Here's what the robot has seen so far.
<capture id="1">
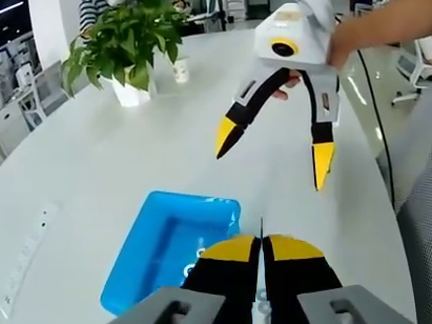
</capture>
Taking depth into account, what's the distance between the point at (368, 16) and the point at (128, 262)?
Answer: It's about 43.3cm.
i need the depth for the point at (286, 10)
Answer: Approximately 16.8cm.
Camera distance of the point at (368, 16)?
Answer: Estimated at 19.5cm.
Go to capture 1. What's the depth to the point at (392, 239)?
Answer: It's 20.3cm away.
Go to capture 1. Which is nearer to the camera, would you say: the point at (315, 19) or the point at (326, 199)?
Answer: The point at (315, 19) is closer to the camera.
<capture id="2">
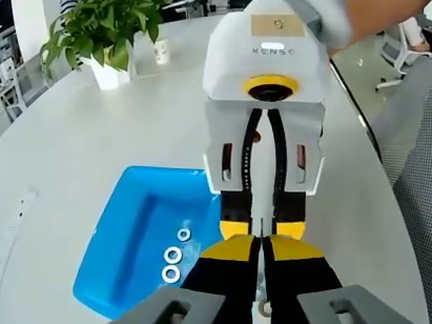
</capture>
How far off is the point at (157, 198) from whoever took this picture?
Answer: About 27.5cm from the camera.
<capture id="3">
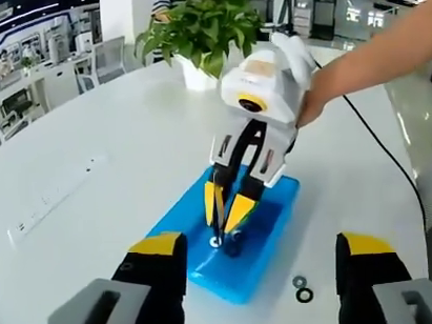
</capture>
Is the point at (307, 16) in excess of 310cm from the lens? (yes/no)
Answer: Yes.
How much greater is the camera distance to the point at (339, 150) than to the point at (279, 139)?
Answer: By about 16.8cm.
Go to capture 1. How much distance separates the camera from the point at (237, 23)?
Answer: Maybe 506.3cm.
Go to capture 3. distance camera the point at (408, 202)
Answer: Close to 25.2cm.
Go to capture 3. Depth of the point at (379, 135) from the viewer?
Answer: About 40.8cm.
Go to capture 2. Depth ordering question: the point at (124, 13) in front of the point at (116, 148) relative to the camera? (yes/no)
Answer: No.
